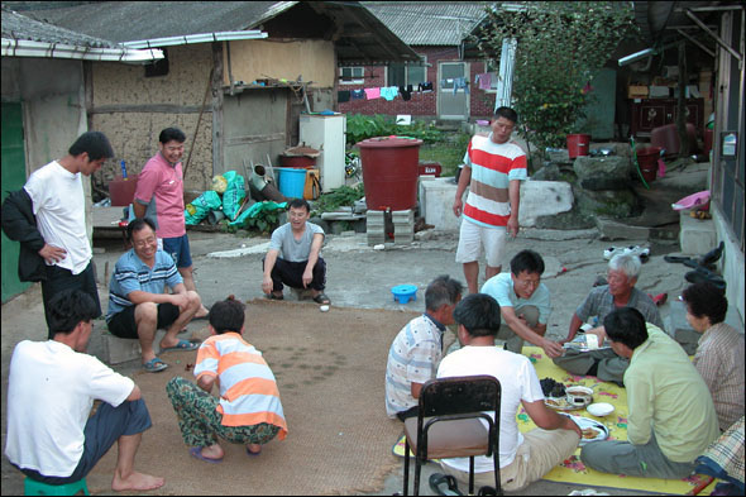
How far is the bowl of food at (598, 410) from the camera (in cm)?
458.6
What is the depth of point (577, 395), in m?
4.801
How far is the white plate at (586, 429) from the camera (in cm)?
435.9
